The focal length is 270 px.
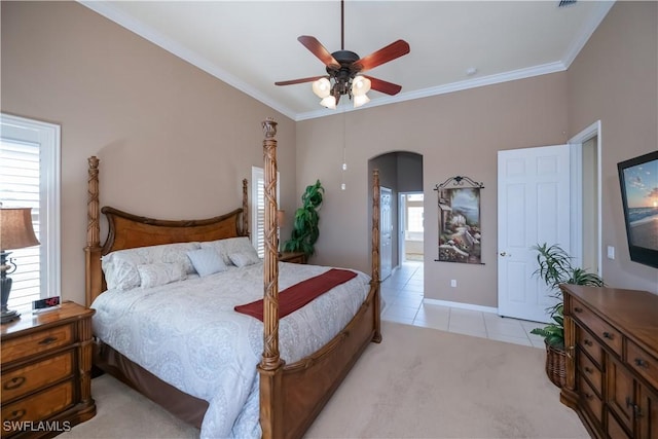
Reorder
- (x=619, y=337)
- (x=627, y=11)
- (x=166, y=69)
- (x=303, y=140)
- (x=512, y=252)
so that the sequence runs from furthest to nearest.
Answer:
1. (x=303, y=140)
2. (x=512, y=252)
3. (x=166, y=69)
4. (x=627, y=11)
5. (x=619, y=337)

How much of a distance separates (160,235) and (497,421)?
364 cm

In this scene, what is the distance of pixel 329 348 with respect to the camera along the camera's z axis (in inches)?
82.7

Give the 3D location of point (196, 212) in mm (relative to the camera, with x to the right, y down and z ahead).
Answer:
(-1782, -97, 3701)

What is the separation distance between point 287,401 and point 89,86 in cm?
329

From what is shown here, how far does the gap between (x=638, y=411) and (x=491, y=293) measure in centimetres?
299

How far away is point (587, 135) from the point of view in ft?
10.4

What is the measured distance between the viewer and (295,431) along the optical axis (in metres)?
1.78

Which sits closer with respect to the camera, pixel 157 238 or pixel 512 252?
pixel 157 238

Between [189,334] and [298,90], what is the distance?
13.5ft

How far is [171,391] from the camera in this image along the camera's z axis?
194 cm

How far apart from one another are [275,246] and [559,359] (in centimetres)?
271

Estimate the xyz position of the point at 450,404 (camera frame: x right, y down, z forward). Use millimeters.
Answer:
(984, 1495, 2217)

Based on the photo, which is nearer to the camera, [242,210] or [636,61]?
[636,61]

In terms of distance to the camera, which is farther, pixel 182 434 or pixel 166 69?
pixel 166 69

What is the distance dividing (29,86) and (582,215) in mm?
6044

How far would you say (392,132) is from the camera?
4.90 meters

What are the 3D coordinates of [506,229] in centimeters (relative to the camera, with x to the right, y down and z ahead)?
(258, 15, 399)

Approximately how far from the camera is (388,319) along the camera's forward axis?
4.04 metres

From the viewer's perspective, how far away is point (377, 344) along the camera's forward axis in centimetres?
322

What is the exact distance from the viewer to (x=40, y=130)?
91.4 inches

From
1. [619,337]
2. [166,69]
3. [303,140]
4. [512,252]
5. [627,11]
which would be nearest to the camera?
[619,337]

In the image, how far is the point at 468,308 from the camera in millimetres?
4359
